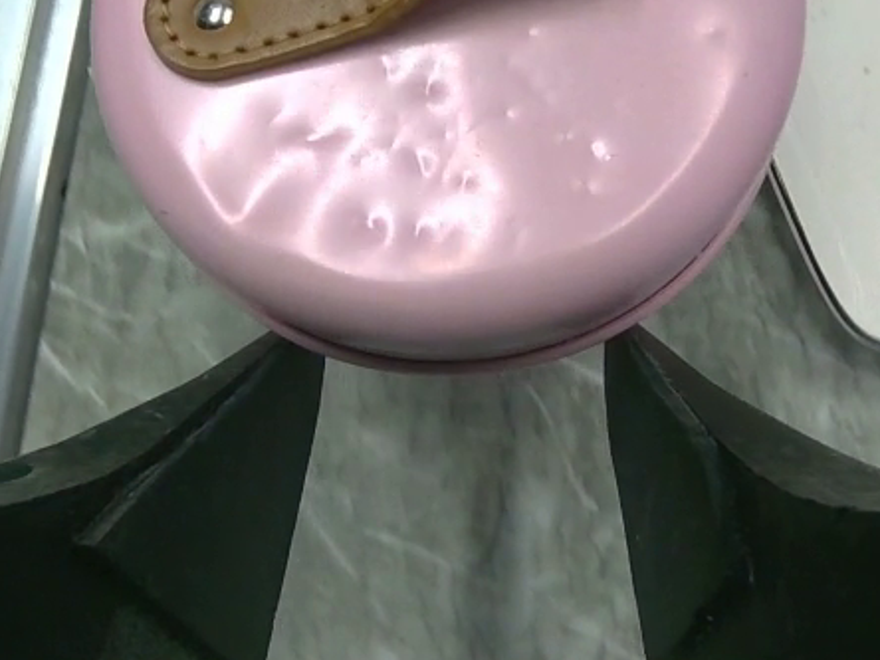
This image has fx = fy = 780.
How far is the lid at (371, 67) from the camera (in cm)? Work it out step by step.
Real span ≈ 9.7 cm
Edge pixels: (94, 67), (797, 67)
Apparent span = 797 - 94 = 703 px
Distance from the camera = focal length · real span / apparent span = 780 · 9.7 / 703 = 10.8 cm
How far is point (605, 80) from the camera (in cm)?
10.2
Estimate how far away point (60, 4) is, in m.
0.288
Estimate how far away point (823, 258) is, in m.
0.236
